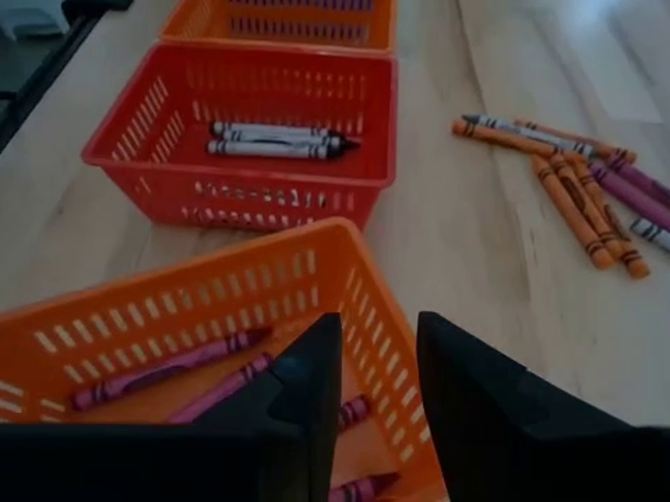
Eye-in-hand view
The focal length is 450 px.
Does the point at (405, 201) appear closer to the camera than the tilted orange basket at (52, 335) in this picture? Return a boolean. False
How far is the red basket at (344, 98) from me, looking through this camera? Depth: 298 millimetres.
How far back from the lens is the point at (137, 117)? About 261 millimetres.
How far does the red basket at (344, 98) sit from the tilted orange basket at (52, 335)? They're about 215 millimetres apart.
